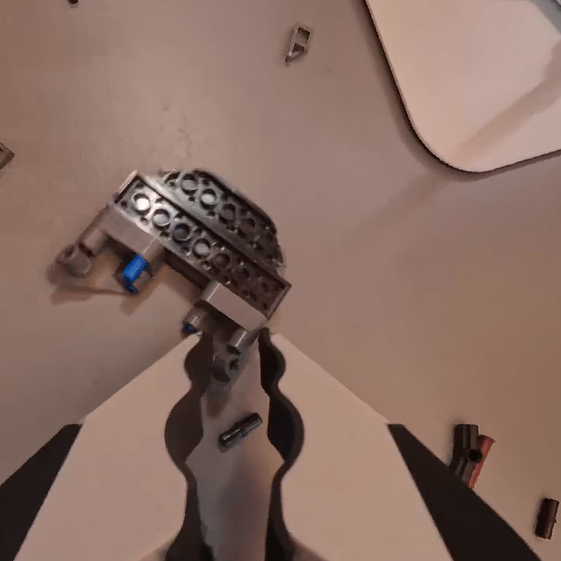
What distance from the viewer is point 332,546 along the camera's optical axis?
0.208 feet

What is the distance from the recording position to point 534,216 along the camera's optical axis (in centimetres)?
22.4

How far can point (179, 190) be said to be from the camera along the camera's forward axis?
162 mm

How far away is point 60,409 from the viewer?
135 millimetres

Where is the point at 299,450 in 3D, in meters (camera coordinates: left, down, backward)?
(-0.004, 0.033, -0.083)

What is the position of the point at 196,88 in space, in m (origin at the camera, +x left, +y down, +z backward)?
(0.033, -0.067, -0.186)

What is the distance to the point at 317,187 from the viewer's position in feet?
0.63

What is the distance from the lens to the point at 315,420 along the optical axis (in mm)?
92

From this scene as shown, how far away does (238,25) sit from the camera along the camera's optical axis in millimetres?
200

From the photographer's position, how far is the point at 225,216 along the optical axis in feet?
0.54

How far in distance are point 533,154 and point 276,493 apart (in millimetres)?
208

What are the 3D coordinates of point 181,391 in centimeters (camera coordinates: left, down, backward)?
(2.3, 2.6, -9.8)

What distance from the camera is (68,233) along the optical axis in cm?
15.3
